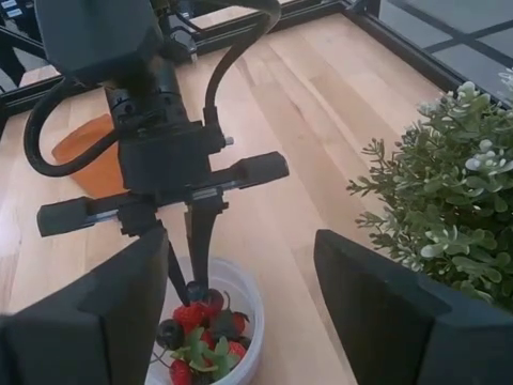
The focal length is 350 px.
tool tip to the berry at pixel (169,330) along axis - 13.5 centimeters
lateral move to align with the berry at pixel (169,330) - left by 4.9 centimeters
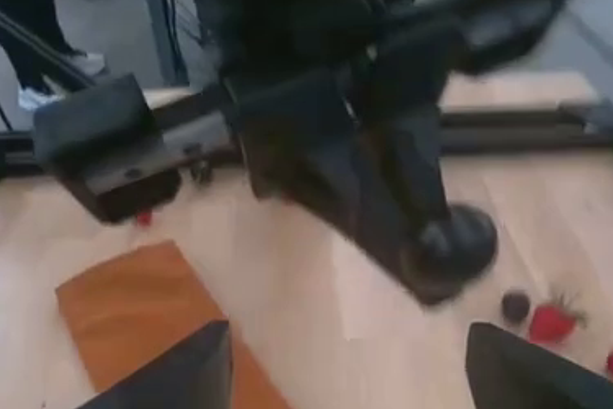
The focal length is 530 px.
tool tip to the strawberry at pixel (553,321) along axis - 28.0 centimeters
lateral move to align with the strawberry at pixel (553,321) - right by 19.2 centimeters
